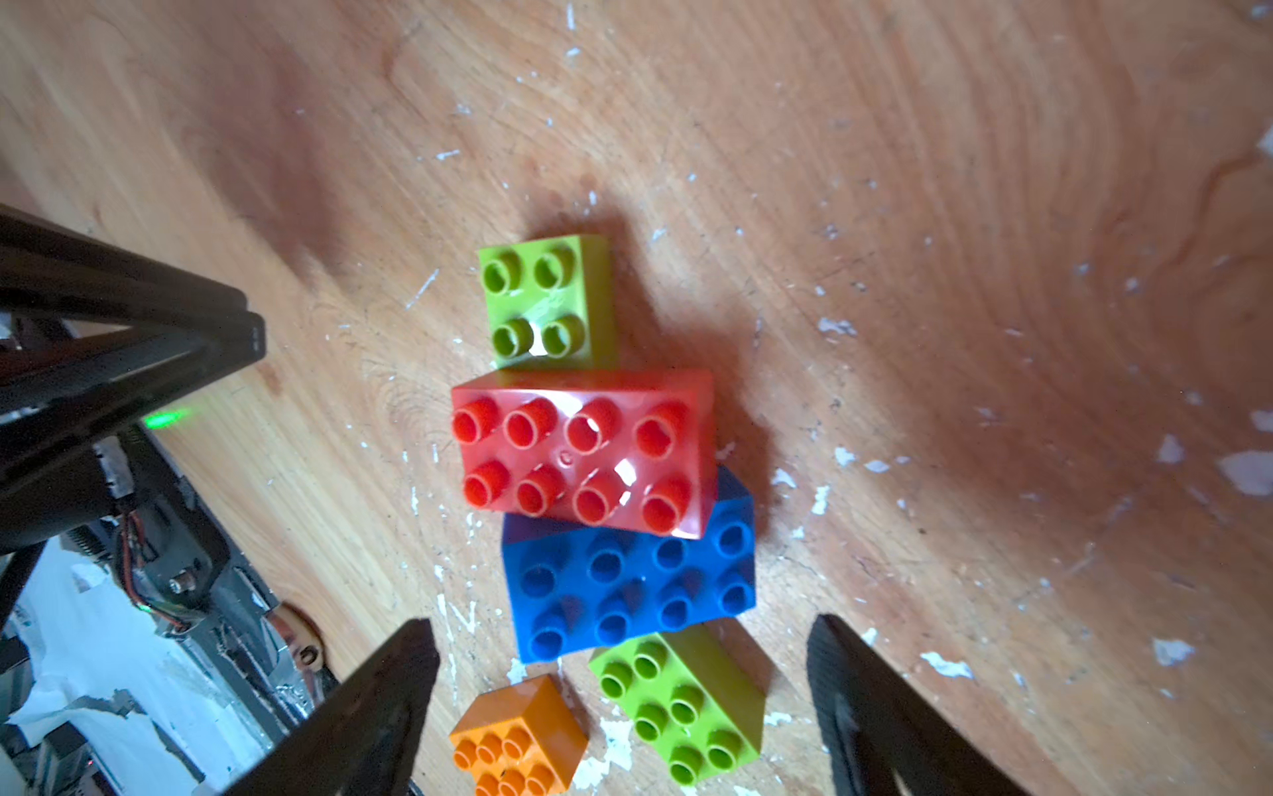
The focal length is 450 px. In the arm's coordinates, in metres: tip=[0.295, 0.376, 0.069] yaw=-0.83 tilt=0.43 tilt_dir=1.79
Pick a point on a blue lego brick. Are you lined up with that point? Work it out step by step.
Blue lego brick: pixel (603, 587)
Where the gripper would land: (653, 588)
Gap right in the image: about -0.011 m
Gap up in the image: about 0.001 m
Image right, in the arm's axes = (cos(yaw), sin(yaw)) = (cos(-0.83), sin(-0.83)) = (0.675, -0.738)
Image up, in the arm's axes = (-sin(yaw), cos(yaw)) = (0.738, 0.675)
Move = gap right * image right + gap up * image up = -0.011 * (0.675, -0.738) + 0.001 * (0.738, 0.675) = (-0.007, 0.009) m
Target = tip + move = (0.295, 0.376) + (-0.007, 0.009) = (0.288, 0.385) m
Distance to move = sqrt((-0.007)^2 + 0.009^2) = 0.011 m
Lined up (within 0.02 m)? 0.011 < 0.02, so yes
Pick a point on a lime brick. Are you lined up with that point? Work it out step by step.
Lime brick: pixel (545, 280)
Where the gripper would land: (653, 588)
Gap right in the image: about -0.034 m
Gap up in the image: about 0.069 m
Image right, in the arm's axes = (cos(yaw), sin(yaw)) = (cos(-0.83), sin(-0.83)) = (0.675, -0.738)
Image up, in the arm's axes = (-sin(yaw), cos(yaw)) = (0.738, 0.675)
Move = gap right * image right + gap up * image up = -0.034 * (0.675, -0.738) + 0.069 * (0.738, 0.675) = (0.028, 0.072) m
Target = tip + move = (0.295, 0.376) + (0.028, 0.072) = (0.323, 0.448) m
Distance to move = sqrt(0.028^2 + 0.072^2) = 0.077 m
Lined up (within 0.02 m)? 0.077 >= 0.02, so no
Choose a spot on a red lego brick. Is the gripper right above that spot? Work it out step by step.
Red lego brick: pixel (581, 446)
Where the gripper would land: (653, 588)
Gap right in the image: about -0.014 m
Gap up in the image: about 0.037 m
Image right, in the arm's axes = (cos(yaw), sin(yaw)) = (cos(-0.83), sin(-0.83)) = (0.675, -0.738)
Image up, in the arm's axes = (-sin(yaw), cos(yaw)) = (0.738, 0.675)
Move = gap right * image right + gap up * image up = -0.014 * (0.675, -0.738) + 0.037 * (0.738, 0.675) = (0.018, 0.035) m
Target = tip + move = (0.295, 0.376) + (0.018, 0.035) = (0.313, 0.411) m
Distance to move = sqrt(0.018^2 + 0.035^2) = 0.039 m
Lined up (within 0.02 m)? 0.039 >= 0.02, so no
